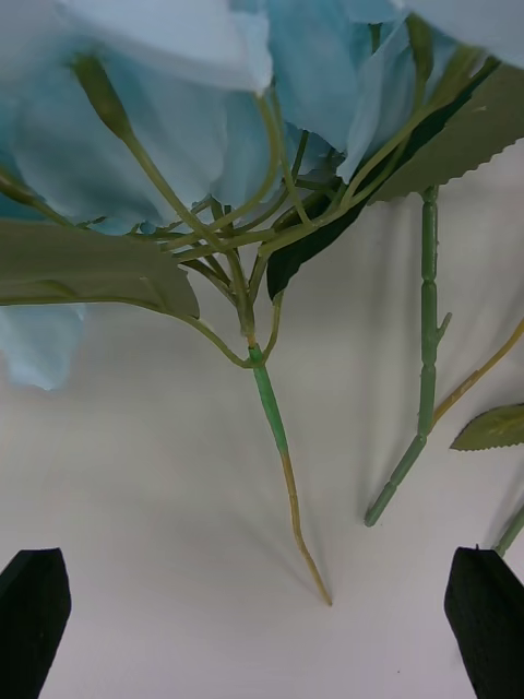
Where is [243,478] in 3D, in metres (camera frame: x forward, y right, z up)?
(0.204, -0.007, -0.062)

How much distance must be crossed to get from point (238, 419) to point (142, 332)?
57mm

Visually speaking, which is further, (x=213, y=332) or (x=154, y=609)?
(x=154, y=609)

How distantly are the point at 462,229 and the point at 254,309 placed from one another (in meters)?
0.093

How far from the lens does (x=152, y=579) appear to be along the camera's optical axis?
0.709ft

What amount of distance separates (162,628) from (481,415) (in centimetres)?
20.1

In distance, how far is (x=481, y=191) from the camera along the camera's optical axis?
17.4 cm

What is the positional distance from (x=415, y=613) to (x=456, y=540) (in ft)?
0.181

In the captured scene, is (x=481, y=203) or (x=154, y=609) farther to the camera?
(x=154, y=609)

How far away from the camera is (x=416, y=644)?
0.259 metres

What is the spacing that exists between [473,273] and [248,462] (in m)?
0.132

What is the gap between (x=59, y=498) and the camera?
0.637 ft

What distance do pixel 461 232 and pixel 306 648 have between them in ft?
0.792

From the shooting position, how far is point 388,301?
0.185 metres

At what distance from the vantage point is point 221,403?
0.622 ft

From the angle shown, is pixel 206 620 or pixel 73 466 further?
pixel 206 620

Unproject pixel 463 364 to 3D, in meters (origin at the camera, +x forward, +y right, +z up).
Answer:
(0.200, 0.095, -0.007)

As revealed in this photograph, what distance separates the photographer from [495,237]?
0.181 meters

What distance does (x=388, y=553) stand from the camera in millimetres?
232

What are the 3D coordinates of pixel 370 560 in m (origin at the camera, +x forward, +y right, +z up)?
(0.232, 0.061, -0.115)

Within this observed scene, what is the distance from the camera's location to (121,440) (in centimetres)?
18.9
